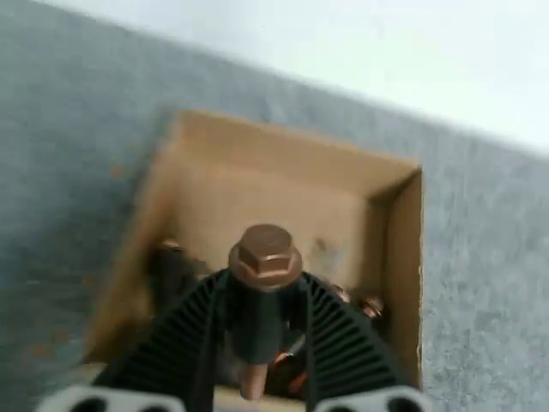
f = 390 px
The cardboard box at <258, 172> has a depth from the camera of 27.3cm.
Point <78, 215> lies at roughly 25.3cm from the camera.
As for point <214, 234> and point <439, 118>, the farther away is point <439, 118>.
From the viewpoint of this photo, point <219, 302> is 10.5cm away.
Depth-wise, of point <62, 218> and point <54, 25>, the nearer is point <62, 218>.
